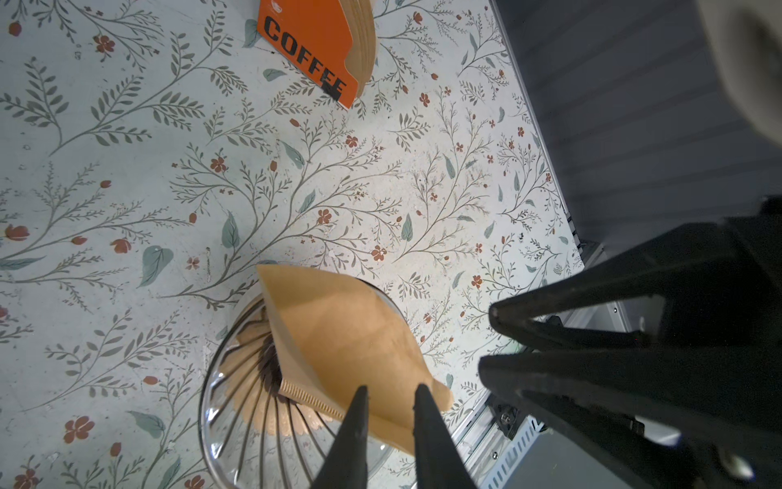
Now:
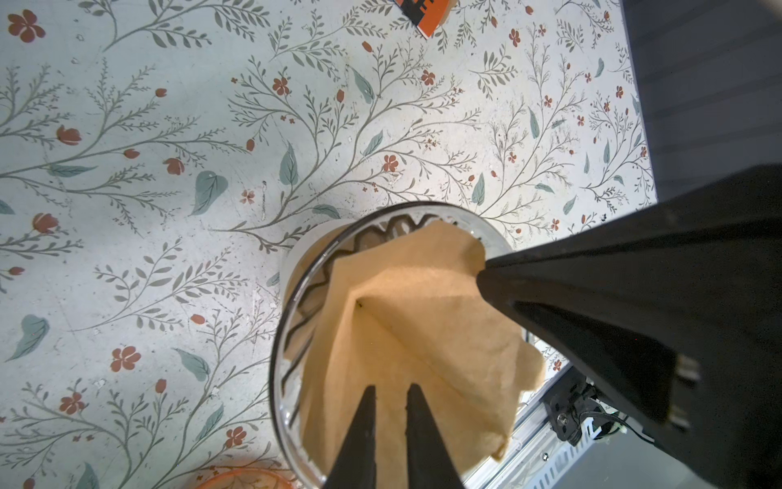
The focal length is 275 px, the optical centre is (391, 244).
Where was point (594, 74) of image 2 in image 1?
[497, 120]
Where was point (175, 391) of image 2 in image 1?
[131, 452]
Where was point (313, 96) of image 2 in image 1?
[249, 169]
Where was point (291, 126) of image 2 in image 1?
[230, 196]
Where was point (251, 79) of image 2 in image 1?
[190, 162]
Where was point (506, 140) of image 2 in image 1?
[426, 184]
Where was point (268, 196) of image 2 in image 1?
[212, 260]
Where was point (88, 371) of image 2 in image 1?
[41, 447]
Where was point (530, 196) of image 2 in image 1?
[453, 227]
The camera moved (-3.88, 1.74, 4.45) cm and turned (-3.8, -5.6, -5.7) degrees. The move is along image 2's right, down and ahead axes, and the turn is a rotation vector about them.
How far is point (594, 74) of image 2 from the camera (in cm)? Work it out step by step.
Same point in image 1: (497, 120)
Lens distortion: small, but non-square pixels can throw off triangulation
Estimated depth: about 36.4 cm
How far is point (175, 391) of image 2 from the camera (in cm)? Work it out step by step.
Same point in image 1: (131, 452)
Lens distortion: small, but non-square pixels can throw off triangulation
Estimated depth: about 20.2 cm
